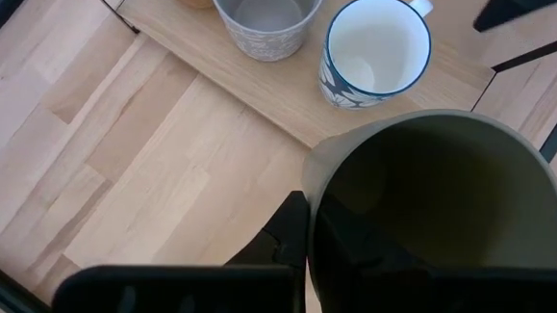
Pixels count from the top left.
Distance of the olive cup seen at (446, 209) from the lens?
Approx. 145 millimetres.

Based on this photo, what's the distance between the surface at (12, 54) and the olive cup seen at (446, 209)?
Approx. 506 millimetres.

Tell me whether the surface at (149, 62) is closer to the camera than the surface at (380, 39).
No.

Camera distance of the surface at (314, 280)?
Approx. 89 millimetres.

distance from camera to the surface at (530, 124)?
Approx. 407 millimetres.

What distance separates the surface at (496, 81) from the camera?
Approx. 407 millimetres.

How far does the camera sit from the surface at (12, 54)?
Approx. 387 millimetres.

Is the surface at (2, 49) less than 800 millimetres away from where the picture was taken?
Yes.

